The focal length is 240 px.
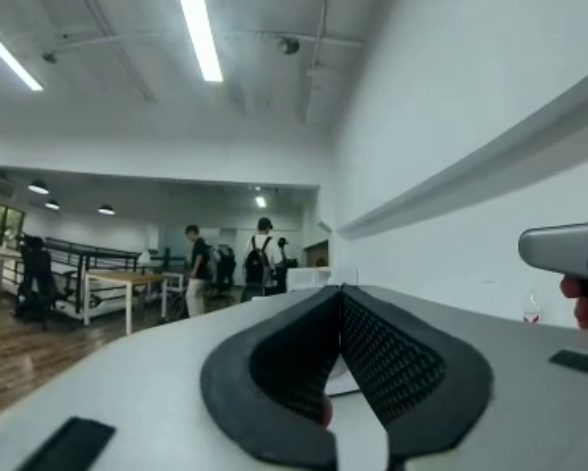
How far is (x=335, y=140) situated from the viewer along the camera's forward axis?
302.8 centimetres

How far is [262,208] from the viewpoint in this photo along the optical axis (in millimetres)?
5619

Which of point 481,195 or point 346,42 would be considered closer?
point 481,195

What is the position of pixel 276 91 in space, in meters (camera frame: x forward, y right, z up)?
(2.735, -0.285, 1.832)

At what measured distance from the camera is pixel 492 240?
792 mm

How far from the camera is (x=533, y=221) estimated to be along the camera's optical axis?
1.919 ft

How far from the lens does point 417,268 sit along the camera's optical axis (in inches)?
56.01

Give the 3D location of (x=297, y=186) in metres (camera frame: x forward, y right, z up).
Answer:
(3.264, 0.034, 0.667)

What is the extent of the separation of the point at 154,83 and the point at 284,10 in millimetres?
2254

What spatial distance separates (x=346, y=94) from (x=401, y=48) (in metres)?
1.427

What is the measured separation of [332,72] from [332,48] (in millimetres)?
293

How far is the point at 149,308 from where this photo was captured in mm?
4331

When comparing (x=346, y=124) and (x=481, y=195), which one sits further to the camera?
(x=346, y=124)

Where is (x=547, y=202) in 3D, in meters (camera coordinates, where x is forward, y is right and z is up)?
(0.516, 0.805, 0.050)

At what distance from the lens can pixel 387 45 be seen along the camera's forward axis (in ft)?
4.009

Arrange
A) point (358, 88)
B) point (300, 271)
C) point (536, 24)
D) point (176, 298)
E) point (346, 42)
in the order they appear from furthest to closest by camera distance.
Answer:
point (176, 298) → point (300, 271) → point (358, 88) → point (346, 42) → point (536, 24)

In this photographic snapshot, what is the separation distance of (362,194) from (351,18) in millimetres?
1605

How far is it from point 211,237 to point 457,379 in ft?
18.715

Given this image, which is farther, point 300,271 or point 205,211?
point 205,211

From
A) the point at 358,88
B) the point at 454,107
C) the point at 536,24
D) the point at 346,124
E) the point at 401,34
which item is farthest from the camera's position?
the point at 346,124

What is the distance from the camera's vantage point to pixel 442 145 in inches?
33.22

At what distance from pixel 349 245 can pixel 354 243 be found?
0.183 meters

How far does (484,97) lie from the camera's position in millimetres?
562
